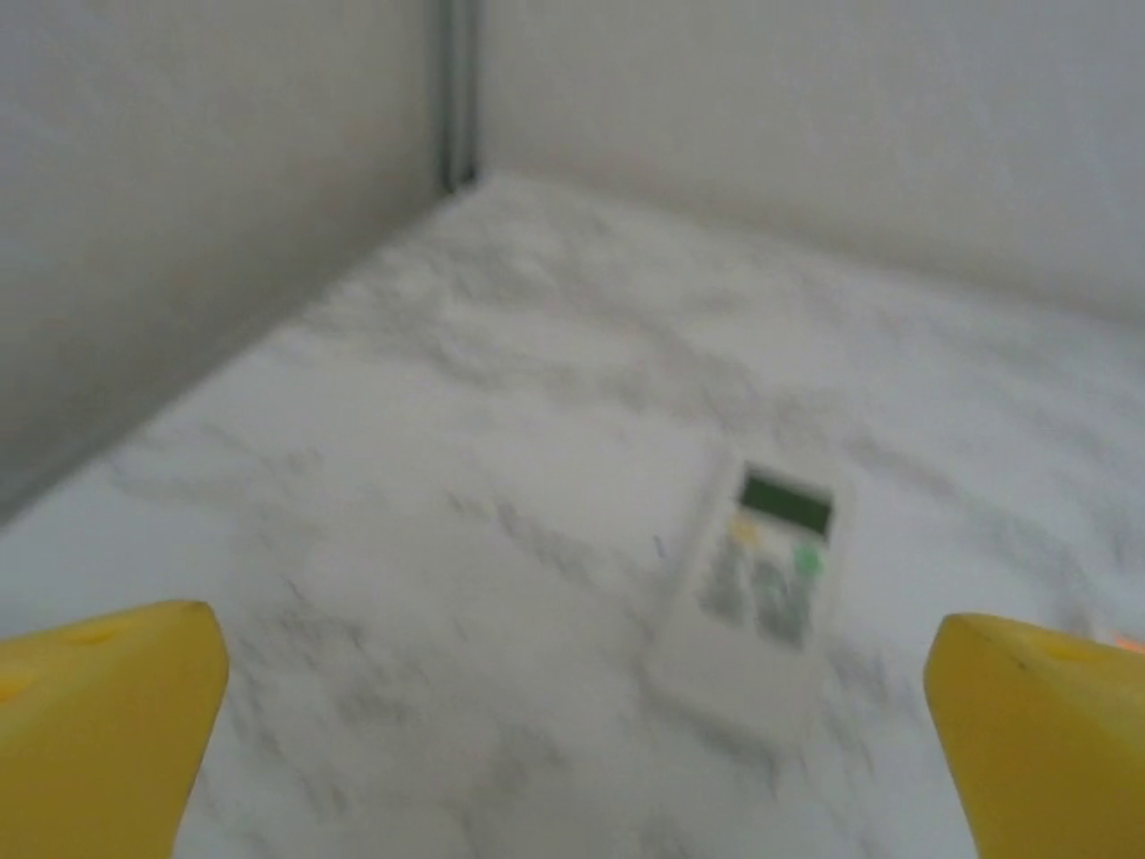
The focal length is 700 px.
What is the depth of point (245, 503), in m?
0.281
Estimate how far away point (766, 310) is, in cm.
43.8
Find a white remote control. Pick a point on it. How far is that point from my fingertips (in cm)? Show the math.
Where the fingertips would meet: pixel (577, 645), depth ≈ 9.5 cm
White remote control: pixel (737, 657), depth ≈ 23.5 cm
Forward = object depth − fingertip depth = 23.5 − 9.5 = 14.0 cm
Right of the fingertips ≈ 5.6 cm
Down from the fingertips ≈ 4.8 cm
Distance = √(forward² + right² + down²) = √(14.0² + 5.6² + 4.8²) = 15.8 cm
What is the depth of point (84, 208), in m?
0.314
